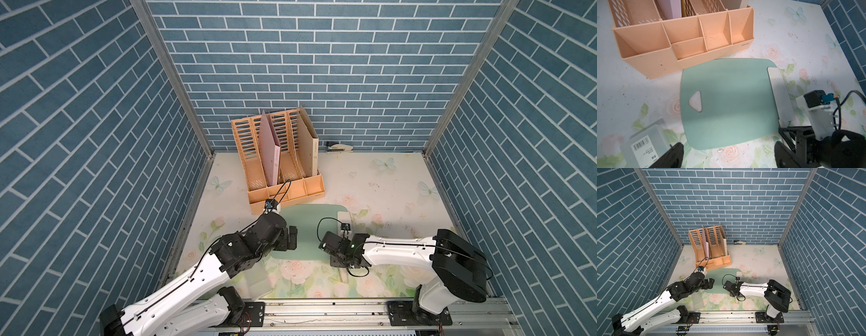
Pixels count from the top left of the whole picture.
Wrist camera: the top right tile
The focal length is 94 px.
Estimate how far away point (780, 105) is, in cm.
31.8
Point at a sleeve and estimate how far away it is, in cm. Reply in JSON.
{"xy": [644, 146], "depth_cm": 19.6}
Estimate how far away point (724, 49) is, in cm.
27.8
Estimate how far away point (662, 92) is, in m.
0.250
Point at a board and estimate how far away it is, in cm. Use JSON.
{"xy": [728, 101], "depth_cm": 28.3}
